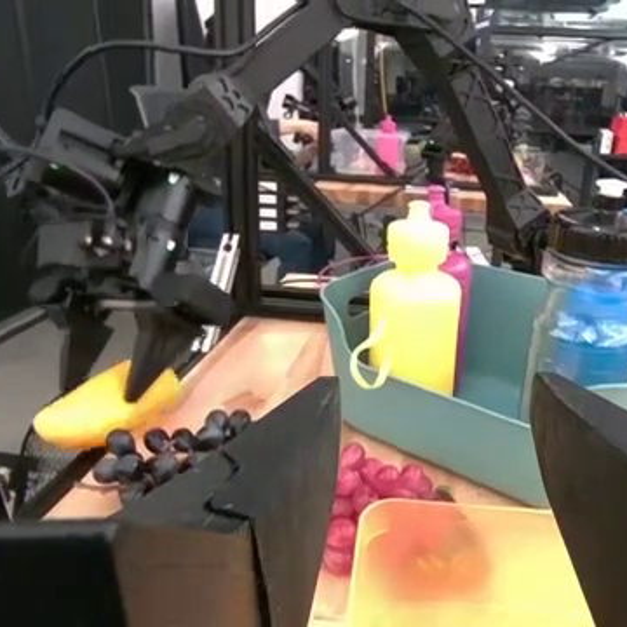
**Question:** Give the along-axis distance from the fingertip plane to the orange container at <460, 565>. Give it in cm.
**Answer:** roughly 15.2 cm

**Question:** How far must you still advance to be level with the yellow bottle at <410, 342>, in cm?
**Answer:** roughly 30.1 cm

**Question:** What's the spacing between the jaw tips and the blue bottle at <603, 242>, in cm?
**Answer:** roughly 25.4 cm

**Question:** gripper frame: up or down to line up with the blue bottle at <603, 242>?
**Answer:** down

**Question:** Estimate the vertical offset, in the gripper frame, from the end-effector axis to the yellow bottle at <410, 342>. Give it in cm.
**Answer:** down by 12.0 cm

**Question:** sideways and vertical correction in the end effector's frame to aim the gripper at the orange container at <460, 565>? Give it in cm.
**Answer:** right by 2.7 cm; down by 19.2 cm

